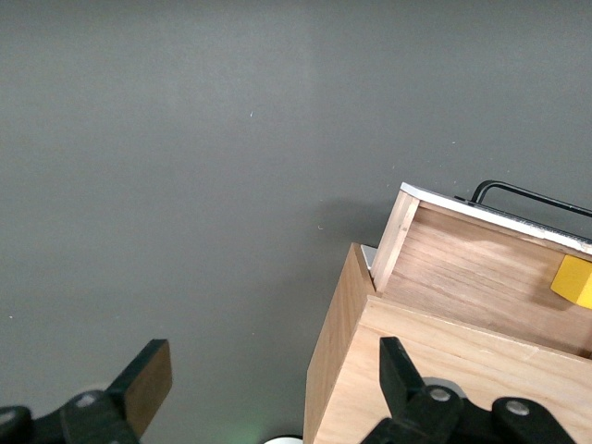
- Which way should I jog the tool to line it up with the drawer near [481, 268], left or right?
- Right.
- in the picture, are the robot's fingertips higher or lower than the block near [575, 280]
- Lower.
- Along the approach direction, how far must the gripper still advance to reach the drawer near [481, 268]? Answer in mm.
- Around 285 mm.
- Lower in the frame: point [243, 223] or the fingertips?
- The fingertips.
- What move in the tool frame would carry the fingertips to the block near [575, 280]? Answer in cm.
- Right 33.0 cm, down 2.3 cm, forward 24.6 cm.
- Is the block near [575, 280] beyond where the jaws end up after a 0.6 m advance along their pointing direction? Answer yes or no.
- No.
